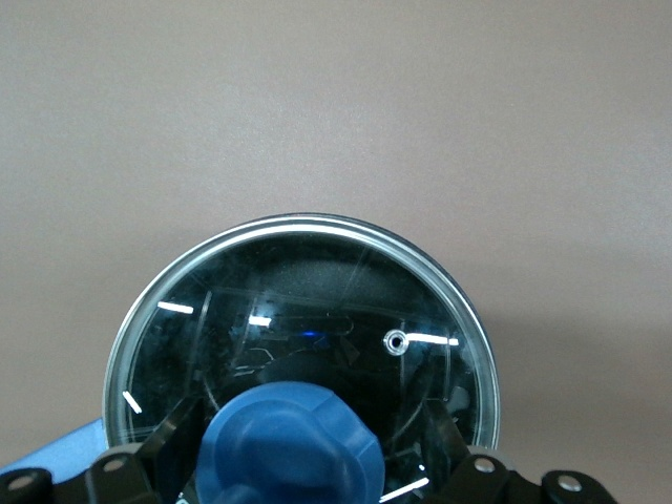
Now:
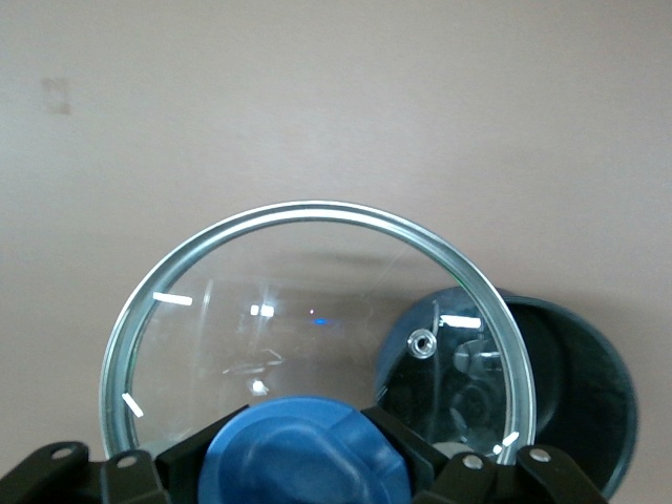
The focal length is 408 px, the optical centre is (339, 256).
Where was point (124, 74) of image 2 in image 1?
out of view
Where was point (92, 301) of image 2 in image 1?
out of view
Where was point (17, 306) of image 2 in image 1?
out of view
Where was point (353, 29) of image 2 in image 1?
out of view
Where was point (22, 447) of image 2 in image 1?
out of view
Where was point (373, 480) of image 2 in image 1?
on the gripper
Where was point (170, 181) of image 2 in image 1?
out of view
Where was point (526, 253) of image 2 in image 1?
[392, 193]
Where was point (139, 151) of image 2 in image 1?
out of view
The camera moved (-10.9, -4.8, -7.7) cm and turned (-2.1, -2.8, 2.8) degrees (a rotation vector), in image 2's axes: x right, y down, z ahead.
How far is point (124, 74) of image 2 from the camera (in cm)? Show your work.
In image 1: out of view, so can't triangulate
Depth by eye ≈ 32.9 cm
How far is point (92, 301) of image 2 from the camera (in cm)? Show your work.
In image 1: out of view, so can't triangulate
Depth by eye ≈ 34.8 cm
